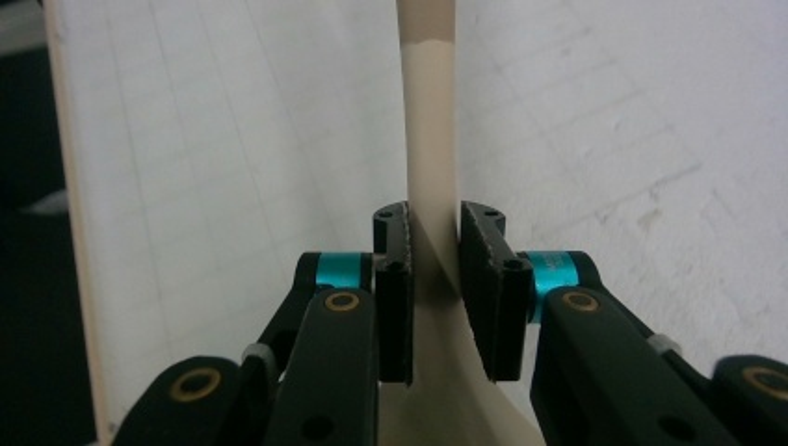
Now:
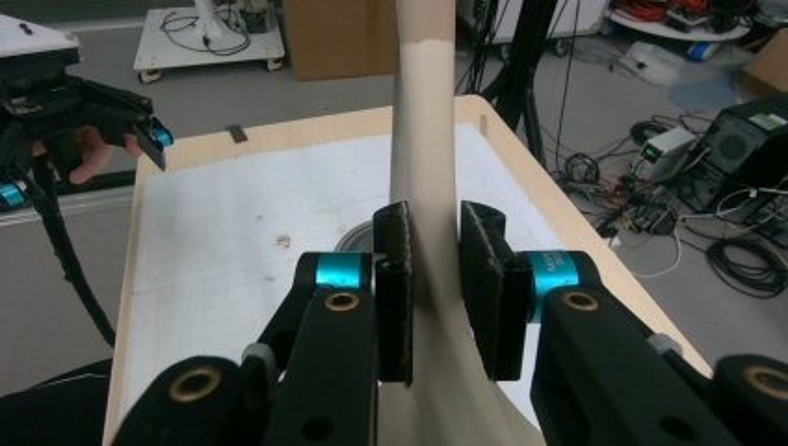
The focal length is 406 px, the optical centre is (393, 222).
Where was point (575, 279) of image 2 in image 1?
on the gripper
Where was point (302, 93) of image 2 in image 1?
out of view
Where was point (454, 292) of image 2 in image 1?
moved
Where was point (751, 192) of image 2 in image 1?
out of view
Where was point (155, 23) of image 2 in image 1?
out of view
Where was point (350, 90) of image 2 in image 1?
out of view
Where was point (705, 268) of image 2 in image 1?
out of view
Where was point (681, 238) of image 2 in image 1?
out of view
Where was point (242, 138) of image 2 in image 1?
out of view
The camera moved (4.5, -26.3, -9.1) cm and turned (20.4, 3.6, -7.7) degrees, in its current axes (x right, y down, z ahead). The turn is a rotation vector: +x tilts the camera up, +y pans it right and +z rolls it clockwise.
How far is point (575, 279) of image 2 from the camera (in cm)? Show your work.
Match in image 1: it moves with the camera, so can't triangulate
Depth ≈ 7.8 cm
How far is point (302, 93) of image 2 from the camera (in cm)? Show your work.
Match in image 1: out of view, so can't triangulate
Depth ≈ 190.9 cm
